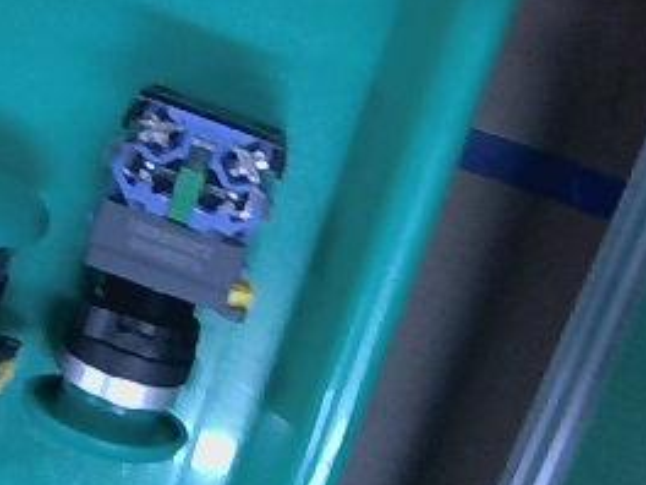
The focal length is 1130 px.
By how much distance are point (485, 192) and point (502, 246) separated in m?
0.01

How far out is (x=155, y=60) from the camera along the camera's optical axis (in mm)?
257

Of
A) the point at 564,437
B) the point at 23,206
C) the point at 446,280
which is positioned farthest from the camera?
the point at 446,280

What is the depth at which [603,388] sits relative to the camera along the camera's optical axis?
206 mm

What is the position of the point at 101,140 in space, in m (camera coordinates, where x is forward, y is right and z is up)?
(0.262, -0.052, 0.024)

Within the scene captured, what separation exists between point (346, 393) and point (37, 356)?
78mm

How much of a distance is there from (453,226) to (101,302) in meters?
0.09

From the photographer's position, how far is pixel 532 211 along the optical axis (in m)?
0.27

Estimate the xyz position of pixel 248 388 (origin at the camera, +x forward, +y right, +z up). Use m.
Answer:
(0.274, -0.018, -0.035)

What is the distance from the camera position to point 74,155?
0.26m

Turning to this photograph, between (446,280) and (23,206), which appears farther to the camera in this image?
(446,280)

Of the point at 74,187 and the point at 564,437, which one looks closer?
the point at 564,437

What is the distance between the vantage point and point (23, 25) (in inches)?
10.07

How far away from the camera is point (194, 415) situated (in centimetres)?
27.5

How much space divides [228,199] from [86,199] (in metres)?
0.05

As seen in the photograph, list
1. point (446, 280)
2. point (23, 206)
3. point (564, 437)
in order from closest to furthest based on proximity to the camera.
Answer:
1. point (564, 437)
2. point (23, 206)
3. point (446, 280)

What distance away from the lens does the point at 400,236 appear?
24.0cm

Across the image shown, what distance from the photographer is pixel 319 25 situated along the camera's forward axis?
0.26 meters

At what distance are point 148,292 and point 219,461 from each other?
5.8cm

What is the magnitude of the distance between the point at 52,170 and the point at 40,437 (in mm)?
67

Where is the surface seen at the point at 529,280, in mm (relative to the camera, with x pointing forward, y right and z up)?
(272, 49, -9)

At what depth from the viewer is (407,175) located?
238mm
